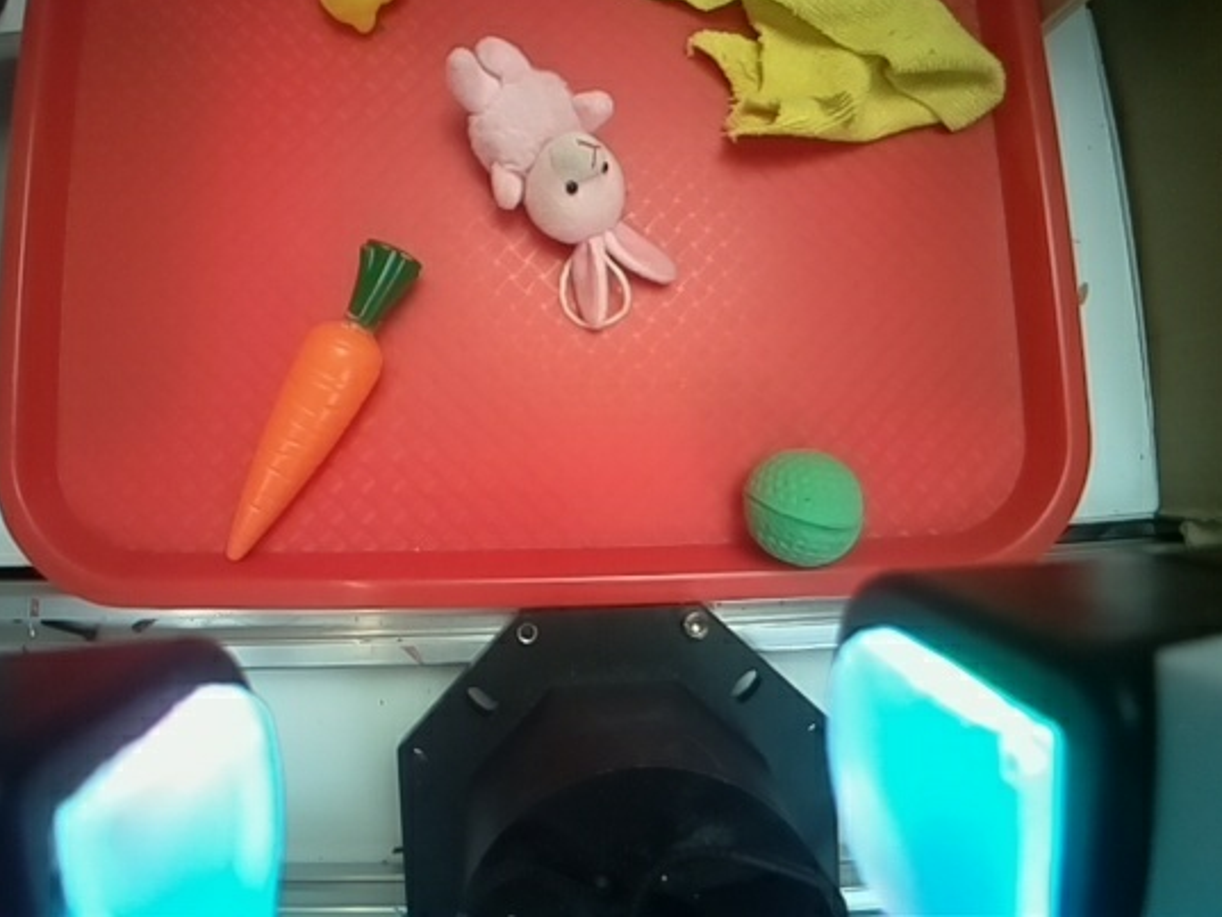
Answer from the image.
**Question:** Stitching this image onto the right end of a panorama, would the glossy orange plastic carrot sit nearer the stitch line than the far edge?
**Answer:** yes

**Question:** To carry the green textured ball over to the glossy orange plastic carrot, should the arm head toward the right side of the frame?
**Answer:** no

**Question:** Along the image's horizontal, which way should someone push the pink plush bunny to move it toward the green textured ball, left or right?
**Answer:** right

